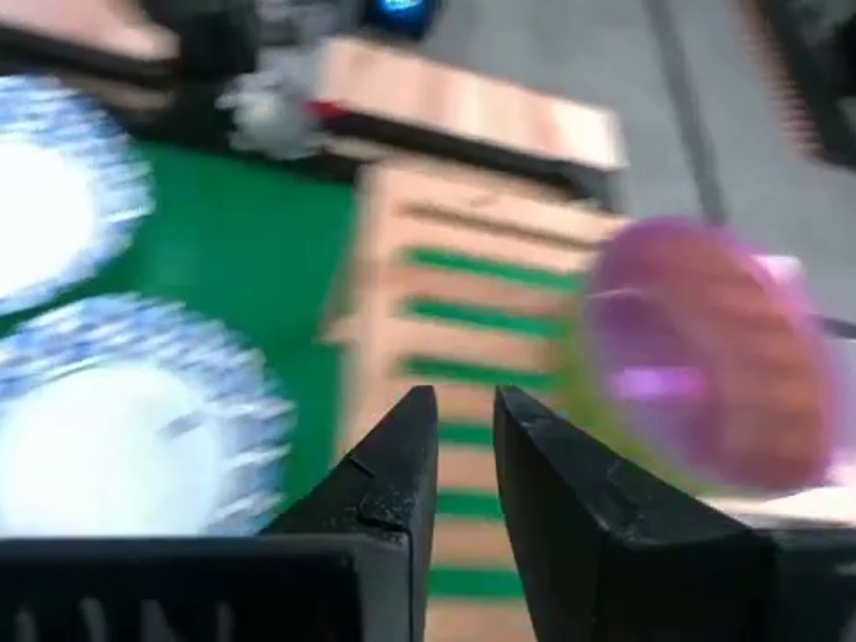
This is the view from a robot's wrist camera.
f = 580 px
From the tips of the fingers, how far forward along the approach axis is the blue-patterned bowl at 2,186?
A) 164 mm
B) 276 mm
B
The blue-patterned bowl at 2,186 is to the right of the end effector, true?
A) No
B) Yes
A
